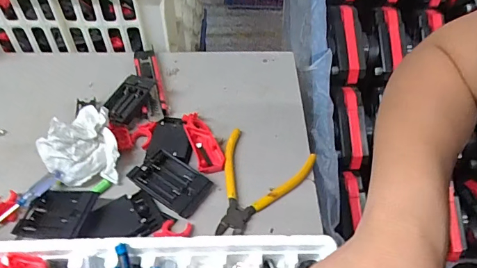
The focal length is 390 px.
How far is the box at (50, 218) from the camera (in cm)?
40.5
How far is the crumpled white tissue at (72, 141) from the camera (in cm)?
44.2
